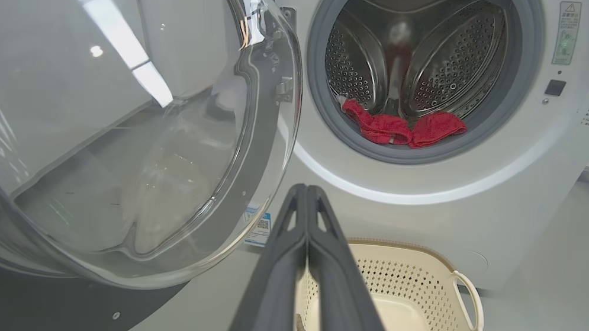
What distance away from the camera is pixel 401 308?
0.567 meters

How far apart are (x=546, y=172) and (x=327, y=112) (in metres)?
0.359

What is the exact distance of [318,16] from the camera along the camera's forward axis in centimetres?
40.0

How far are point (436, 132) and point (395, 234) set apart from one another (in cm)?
21.3

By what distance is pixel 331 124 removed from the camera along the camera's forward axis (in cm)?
48.3

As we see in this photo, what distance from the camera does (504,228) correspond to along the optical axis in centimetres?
49.4

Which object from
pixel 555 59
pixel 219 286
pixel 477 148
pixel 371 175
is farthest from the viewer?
pixel 219 286

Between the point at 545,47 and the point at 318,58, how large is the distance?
30.7 cm

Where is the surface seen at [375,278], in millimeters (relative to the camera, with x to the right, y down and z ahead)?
(164, 230, 574)

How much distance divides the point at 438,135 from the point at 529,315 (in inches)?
17.43

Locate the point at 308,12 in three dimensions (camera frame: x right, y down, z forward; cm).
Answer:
(2.0, -21.5, 40.2)

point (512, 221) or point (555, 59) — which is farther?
point (512, 221)

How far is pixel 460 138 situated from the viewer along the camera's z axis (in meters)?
0.444

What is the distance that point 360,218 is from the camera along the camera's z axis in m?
0.551

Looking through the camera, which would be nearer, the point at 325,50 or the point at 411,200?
the point at 325,50

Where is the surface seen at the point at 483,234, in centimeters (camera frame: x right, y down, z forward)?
(35.4, 12.9, 51.1)

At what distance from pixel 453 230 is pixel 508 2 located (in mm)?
378

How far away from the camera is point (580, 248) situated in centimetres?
69.9

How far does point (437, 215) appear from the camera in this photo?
510 mm

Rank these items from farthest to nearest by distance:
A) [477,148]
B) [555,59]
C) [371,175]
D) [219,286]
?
[219,286]
[371,175]
[477,148]
[555,59]

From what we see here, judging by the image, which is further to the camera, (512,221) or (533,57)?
(512,221)

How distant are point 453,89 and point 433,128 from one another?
0.070 metres

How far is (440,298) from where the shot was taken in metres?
0.511
